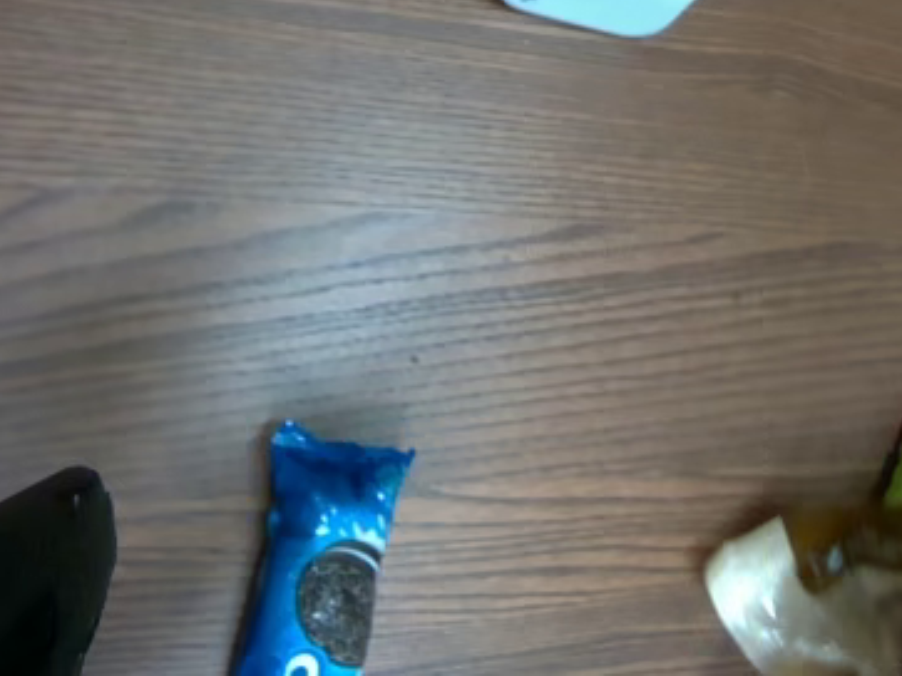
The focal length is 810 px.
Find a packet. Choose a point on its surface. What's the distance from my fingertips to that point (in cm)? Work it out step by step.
Where the fingertips would meet: at (518, 516), depth ≈ 9.5 cm
Packet: at (334, 478), depth ≈ 31.0 cm
Ahead = object depth - fingertip depth = 31.0 - 9.5 = 21.5 cm
Right of the fingertips ≈ -7.3 cm
Down from the fingertips ≈ 6.2 cm
Straight-line distance = √(ahead² + right² + down²) = √(21.5² + (-7.3)² + 6.2²) = 23.5 cm
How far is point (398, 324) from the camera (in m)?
0.36
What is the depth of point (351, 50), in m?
0.37
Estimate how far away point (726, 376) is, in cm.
41.2
